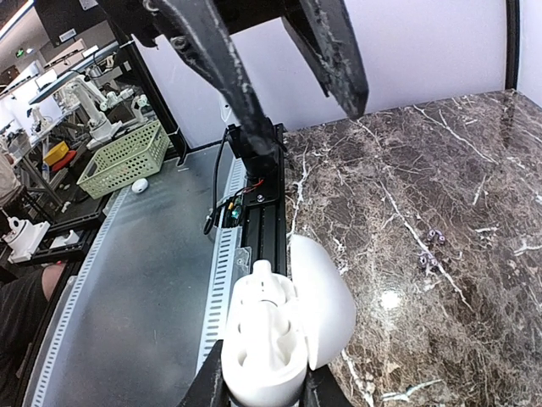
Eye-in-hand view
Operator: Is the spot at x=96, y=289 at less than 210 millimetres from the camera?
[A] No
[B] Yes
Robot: A
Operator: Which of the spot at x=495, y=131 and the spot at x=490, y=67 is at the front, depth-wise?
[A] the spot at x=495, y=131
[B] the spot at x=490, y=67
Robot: A
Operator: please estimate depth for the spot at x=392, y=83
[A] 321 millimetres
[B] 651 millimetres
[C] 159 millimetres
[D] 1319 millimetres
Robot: B
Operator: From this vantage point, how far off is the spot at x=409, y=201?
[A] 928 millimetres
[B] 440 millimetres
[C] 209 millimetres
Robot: B
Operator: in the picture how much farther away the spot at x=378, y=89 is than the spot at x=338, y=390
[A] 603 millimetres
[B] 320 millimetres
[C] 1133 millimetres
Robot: A
